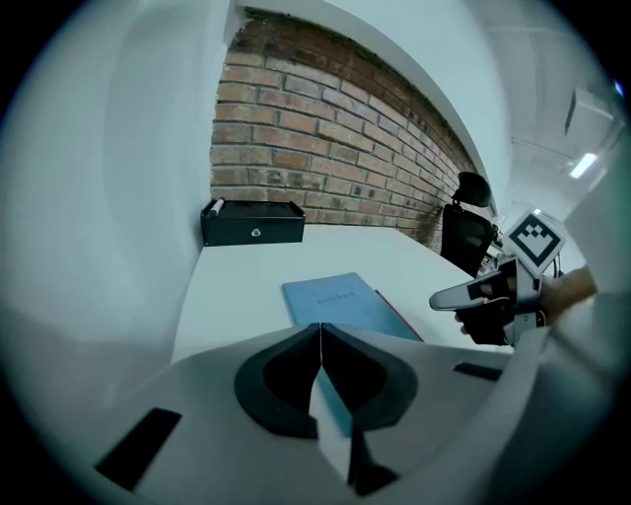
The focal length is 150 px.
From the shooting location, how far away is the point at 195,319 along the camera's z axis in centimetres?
15.3

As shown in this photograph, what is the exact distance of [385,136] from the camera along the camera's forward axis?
18.82 inches

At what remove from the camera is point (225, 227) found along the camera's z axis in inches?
11.49

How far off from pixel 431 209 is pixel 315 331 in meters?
1.131

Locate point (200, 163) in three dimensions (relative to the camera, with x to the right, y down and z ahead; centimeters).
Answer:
(-27.6, -21.0, 26.8)

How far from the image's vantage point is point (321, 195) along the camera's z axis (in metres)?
0.504

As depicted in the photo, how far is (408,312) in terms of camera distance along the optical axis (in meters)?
0.239

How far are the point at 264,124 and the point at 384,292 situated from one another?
1.687ft

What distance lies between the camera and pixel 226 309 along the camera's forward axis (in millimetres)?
180

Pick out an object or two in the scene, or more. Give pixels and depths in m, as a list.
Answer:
- notebook (334, 299): 0.224 m

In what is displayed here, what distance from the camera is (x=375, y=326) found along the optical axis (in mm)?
188

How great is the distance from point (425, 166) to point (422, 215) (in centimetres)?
31.2

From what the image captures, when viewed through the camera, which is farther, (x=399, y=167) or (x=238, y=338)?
(x=399, y=167)

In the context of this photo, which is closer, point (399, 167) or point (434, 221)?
point (399, 167)

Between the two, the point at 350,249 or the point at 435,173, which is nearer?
the point at 350,249

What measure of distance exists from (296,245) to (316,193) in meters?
0.223

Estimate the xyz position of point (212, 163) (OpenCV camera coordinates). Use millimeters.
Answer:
(-284, -241, 320)

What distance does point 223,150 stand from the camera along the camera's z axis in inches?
12.41
